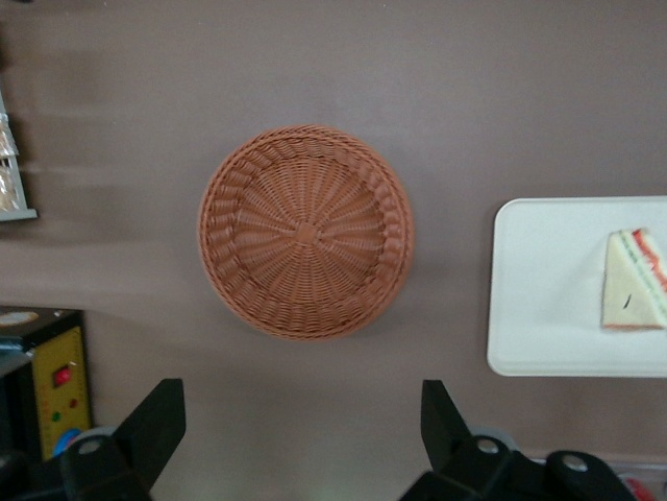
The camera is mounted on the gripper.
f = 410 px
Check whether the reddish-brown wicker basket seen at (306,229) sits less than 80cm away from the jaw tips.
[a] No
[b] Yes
b
